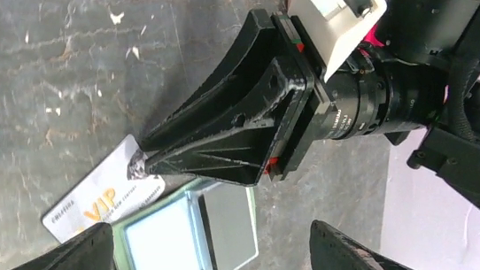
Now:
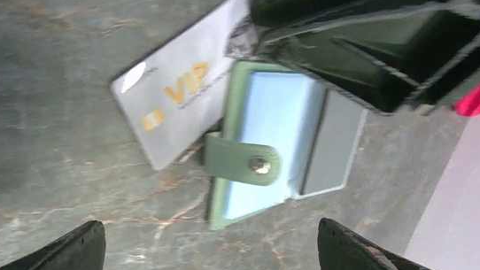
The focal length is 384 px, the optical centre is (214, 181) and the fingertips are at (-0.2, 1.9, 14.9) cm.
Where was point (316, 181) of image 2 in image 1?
[227, 264]
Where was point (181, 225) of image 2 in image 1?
out of view
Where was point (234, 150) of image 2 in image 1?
out of view
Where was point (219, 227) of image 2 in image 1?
out of view
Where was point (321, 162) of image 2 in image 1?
[224, 249]
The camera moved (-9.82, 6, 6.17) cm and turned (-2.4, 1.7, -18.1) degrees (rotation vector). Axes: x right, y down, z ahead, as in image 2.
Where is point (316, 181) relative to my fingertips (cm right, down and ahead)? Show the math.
Same point in image 1: (227, 264)
Lens distortion: small
With the camera's turn undone = (227, 264) rotated by (2.4, -1.7, 18.1) degrees = (192, 246)
Parallax in x = 192 − 316 = -124 px
Pixels from centre = 192 − 214 = -22 px
Depth = (focal length × move right − pixels from centre × move ahead) / parallax = (384 × (-9.82) − (-22) × 6.17) / (-124) = (-3770.88 − (-135.74)) / (-124) = -3635.14 / (-124) = 29.3 cm
Right of the camera = (x − centre x) × depth / focal length = (316 − 214) × 29.3 / 384 = 7.8 cm
Down from the camera = (y − centre y) × depth / focal length = (181 − 181) × 29.3 / 384 = 0.0 cm
From the fingertips = (right, down, depth) − fingertips = (7.8, 0.0, 29.3) − (-0.2, 1.9, 14.9) = (8.0, -1.9, 14.4) cm
Between the fingers? no
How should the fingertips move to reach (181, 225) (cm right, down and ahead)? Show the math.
Same point in image 1: out of view, so can't triangulate
Depth ≈ 22.9 cm
Right of the camera = (x − centre x) × depth / focal length = (181 − 214) × 22.9 / 384 = -2.0 cm
Down from the camera = (y − centre y) × depth / focal length = (225 − 181) × 22.9 / 384 = 2.6 cm
From the fingertips = (right, down, depth) − fingertips = (-2.0, 2.6, 22.9) − (-0.2, 1.9, 14.9) = (-1.8, 0.7, 8.0) cm
Between the fingers? no
